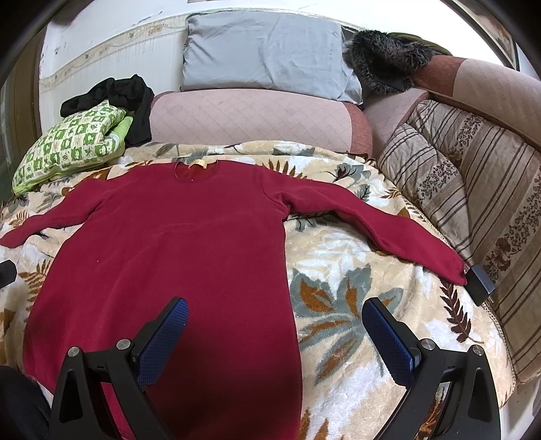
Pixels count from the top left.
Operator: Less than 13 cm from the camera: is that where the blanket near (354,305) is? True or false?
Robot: false
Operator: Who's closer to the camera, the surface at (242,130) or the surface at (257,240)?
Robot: the surface at (257,240)
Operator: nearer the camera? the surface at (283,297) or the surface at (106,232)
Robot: the surface at (283,297)
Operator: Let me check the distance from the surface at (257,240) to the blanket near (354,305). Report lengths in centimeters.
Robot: 14.6 cm
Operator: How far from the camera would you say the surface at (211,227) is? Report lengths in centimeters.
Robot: 28.4 cm
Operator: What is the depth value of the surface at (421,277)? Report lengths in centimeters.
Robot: 24.6 cm
